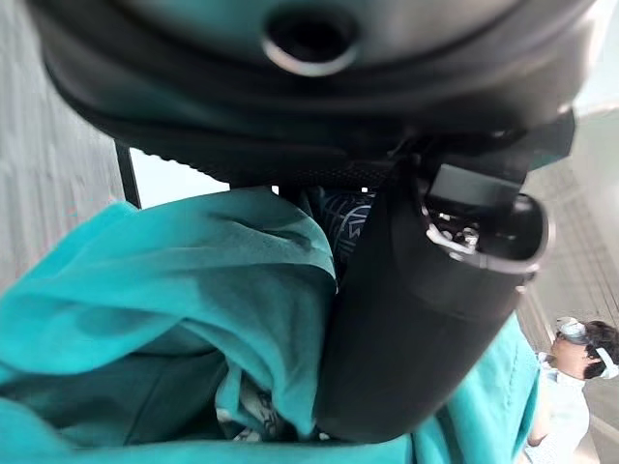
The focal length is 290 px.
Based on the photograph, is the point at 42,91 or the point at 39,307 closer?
the point at 39,307

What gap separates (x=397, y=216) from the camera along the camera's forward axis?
61mm

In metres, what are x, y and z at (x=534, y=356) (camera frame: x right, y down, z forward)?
(0.086, 0.046, 0.120)

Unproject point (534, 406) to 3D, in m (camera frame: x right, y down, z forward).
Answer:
(0.081, 0.063, 0.113)

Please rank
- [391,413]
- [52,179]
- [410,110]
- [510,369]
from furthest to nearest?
[52,179] → [510,369] → [391,413] → [410,110]

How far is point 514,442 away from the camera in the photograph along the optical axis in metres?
0.100

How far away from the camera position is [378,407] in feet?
0.244

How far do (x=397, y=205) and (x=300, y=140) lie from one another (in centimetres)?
2.5

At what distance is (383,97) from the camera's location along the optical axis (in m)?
0.051

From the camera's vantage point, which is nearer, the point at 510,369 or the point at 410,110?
the point at 410,110

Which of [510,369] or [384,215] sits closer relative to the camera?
[384,215]

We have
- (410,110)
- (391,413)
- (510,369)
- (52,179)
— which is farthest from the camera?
(52,179)

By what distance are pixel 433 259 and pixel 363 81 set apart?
0.034 metres

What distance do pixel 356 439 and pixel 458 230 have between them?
6.1 cm

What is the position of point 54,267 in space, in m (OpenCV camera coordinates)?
(-0.082, 0.007, 0.089)

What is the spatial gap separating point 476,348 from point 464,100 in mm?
51

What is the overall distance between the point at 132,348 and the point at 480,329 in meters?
0.082

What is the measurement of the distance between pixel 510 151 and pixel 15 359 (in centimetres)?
13.2

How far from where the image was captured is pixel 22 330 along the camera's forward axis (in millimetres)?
76

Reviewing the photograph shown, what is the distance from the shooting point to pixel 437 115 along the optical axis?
55 mm

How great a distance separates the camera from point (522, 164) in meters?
0.063

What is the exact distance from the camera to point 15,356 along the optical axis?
75 millimetres

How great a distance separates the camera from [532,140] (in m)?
0.063
